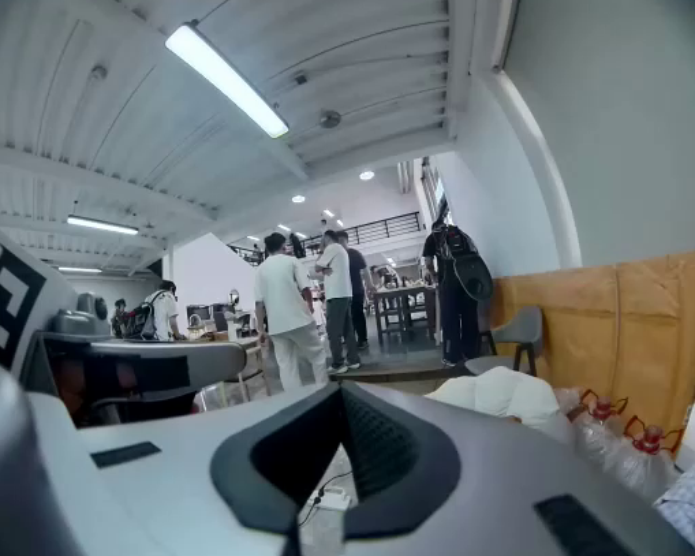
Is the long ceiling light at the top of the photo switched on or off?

The long ceiling light is switched on.

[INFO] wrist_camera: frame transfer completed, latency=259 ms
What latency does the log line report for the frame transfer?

The log line reports a latency of 259 ms.

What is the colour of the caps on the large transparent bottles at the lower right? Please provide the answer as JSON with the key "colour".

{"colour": "red"}

Which is nearer in depth, the white seat at pixel (507, 399) or pixel (387, 294)? Tell me briefly.

The white seat at pixel (507, 399), it seems.

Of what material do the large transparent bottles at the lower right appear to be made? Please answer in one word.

Plastic

